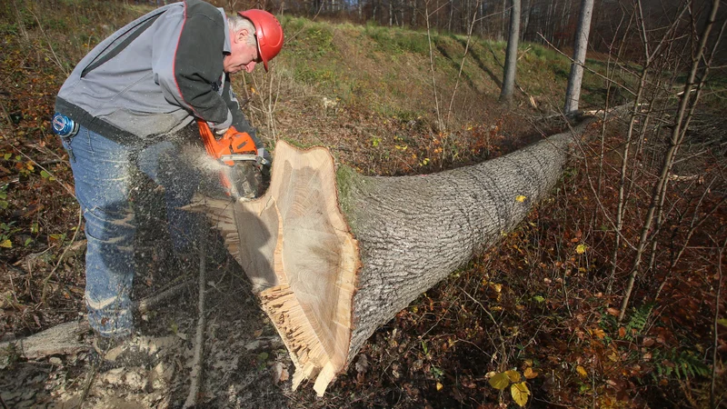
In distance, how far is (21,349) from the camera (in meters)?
2.18

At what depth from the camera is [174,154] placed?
99.2 inches

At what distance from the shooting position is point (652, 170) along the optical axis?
3066mm

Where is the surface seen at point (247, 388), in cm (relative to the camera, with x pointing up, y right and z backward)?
(-115, -72, -216)

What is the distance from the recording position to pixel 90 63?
79.0 inches

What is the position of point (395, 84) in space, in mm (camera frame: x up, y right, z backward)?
(3243, 875, -9398)

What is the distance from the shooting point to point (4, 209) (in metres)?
2.97

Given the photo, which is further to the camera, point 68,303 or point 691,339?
point 68,303

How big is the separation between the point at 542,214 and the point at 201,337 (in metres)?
3.01

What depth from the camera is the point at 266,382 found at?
2193 mm

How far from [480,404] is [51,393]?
252cm

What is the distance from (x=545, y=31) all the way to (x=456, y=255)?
77.4ft

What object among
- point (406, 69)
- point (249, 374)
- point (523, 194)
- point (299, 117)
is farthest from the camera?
point (406, 69)

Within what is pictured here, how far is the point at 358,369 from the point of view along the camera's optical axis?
2.20 meters

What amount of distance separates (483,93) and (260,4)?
27.7ft

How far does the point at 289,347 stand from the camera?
78.1 inches

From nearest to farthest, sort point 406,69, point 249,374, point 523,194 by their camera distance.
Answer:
point 249,374, point 523,194, point 406,69

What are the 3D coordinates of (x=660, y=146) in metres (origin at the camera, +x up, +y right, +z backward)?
(0.55, 2.82, -3.30)

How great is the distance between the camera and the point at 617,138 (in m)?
4.43

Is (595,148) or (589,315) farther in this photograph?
(595,148)

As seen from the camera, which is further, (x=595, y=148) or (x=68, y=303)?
(x=595, y=148)

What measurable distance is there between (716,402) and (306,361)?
188cm

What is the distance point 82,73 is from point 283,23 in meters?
9.50
